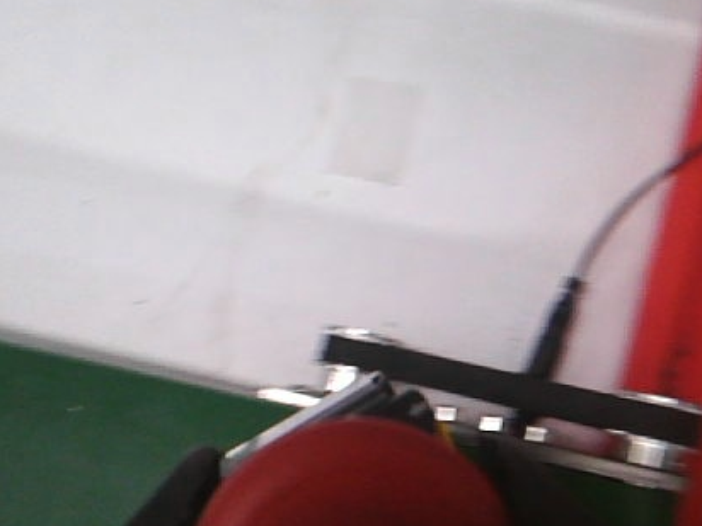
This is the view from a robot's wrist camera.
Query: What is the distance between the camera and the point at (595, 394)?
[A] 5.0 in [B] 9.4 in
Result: [B] 9.4 in
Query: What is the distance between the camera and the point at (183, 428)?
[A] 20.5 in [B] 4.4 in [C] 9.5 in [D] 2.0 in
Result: [C] 9.5 in
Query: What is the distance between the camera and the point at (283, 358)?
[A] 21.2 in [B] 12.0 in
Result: [B] 12.0 in
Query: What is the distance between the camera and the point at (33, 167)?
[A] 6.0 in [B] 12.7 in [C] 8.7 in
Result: [B] 12.7 in
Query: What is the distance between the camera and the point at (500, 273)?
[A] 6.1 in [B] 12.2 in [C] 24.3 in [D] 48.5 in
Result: [B] 12.2 in
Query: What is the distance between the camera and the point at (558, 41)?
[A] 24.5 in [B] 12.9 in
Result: [B] 12.9 in
